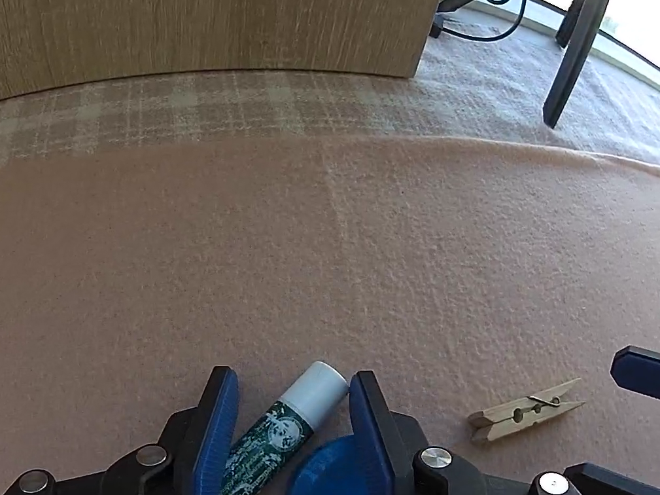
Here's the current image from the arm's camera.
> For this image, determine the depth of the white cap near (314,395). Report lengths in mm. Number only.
115
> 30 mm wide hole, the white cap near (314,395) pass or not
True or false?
True
